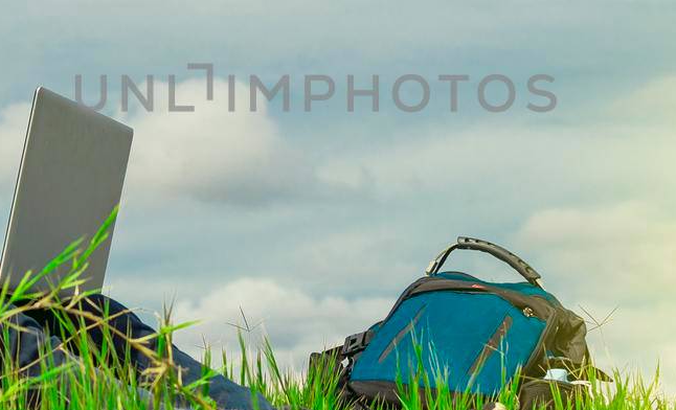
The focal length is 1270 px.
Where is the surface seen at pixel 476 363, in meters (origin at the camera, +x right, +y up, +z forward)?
(0.68, -0.77, 6.35)

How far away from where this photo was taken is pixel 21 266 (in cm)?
453

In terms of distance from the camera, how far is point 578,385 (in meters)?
6.42

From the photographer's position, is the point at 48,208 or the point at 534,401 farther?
the point at 534,401

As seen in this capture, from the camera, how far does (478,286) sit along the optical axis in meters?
6.80

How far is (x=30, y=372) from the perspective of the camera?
4233mm

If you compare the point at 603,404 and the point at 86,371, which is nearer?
the point at 86,371

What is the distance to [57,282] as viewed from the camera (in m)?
4.70

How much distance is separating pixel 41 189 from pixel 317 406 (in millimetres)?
2184

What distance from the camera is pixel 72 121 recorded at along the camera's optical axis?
4850 millimetres

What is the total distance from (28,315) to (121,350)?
0.42 meters

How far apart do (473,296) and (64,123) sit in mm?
2724

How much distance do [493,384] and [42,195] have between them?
103 inches

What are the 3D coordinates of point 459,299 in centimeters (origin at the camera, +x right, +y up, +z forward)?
(64, -49, 673)

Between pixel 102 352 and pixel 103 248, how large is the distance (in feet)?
5.16

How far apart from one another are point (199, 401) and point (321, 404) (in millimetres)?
2730

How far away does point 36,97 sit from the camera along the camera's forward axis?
454 cm

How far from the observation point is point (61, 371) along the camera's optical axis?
4163 millimetres

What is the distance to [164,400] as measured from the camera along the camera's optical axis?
159 inches

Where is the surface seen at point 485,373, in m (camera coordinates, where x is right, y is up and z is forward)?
(0.71, -0.82, 6.29)
